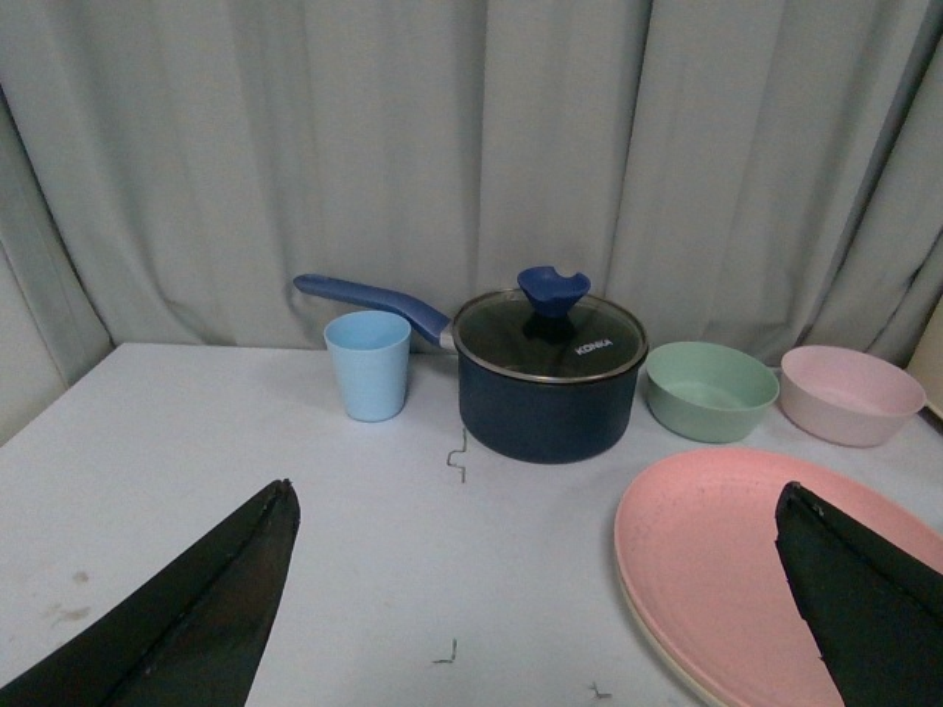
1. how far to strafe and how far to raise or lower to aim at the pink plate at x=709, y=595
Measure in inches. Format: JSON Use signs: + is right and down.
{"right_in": 5.8, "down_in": 9.9}
